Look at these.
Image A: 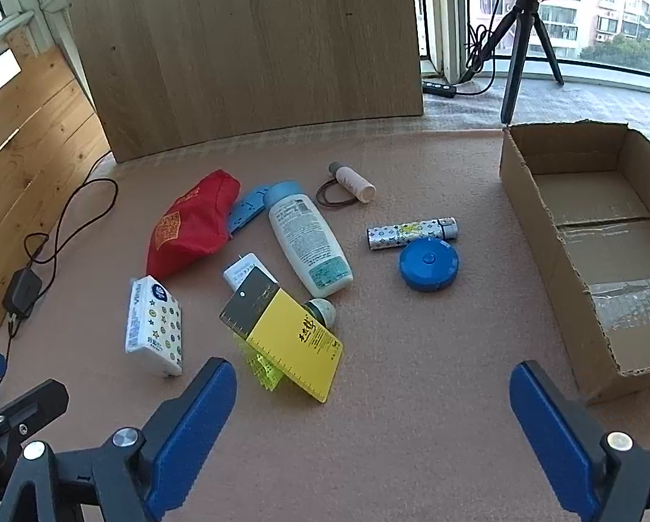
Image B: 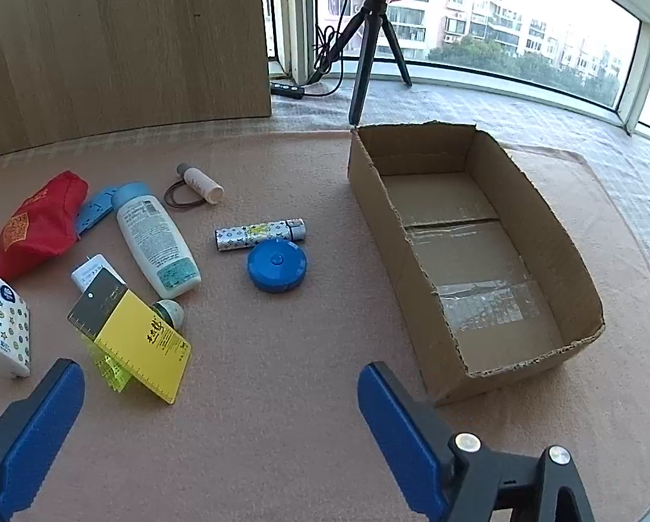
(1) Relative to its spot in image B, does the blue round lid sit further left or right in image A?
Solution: right
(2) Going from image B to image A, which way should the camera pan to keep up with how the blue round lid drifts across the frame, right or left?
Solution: right
